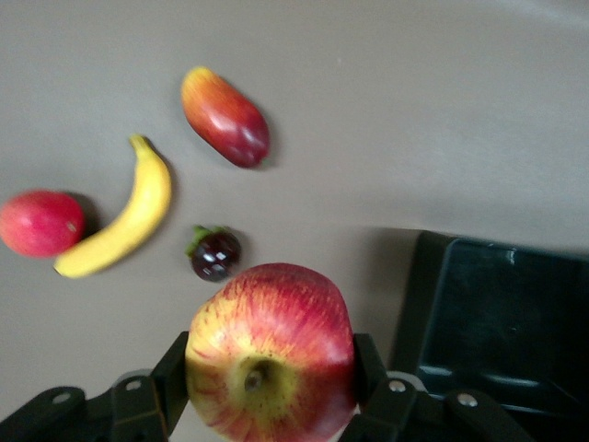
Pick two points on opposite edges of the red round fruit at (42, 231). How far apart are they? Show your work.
True span ≈ 7.4 cm
Edges: (42, 190), (42, 257)
Span in pixels = 257 − 190 = 67 px
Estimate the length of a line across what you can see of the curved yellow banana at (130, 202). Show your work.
True span ≈ 16.4 cm
Edges: (87, 275), (158, 157)
Span in pixels = √((158 − 87)² + (275 − 157)²) = 138 px
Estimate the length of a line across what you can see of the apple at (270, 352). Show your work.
True span ≈ 6.2 cm
Edges: (186, 352), (353, 352)
Span in pixels = 353 − 186 = 167 px
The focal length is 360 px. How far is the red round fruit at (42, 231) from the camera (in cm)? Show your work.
Depth = focal length × true span / span in pixels = 360 × 7.4 / 67 = 39.8 cm
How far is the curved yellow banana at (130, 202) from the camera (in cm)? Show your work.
Depth = focal length × true span / span in pixels = 360 × 16.4 / 138 = 42.8 cm
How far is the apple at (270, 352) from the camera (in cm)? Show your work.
Depth = focal length × true span / span in pixels = 360 × 6.2 / 167 = 13.4 cm
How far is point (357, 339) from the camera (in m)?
0.146
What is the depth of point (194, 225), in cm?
44.0
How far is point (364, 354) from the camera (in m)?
0.136
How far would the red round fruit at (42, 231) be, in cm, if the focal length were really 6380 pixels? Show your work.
Depth = focal length × true span / span in pixels = 6380 × 7.4 / 67 = 704.7 cm
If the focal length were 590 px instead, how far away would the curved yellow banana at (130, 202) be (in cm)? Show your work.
Depth = focal length × true span / span in pixels = 590 × 16.4 / 138 = 70.1 cm
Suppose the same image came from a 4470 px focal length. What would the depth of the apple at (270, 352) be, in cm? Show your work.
Depth = focal length × true span / span in pixels = 4470 × 6.2 / 167 = 166.0 cm
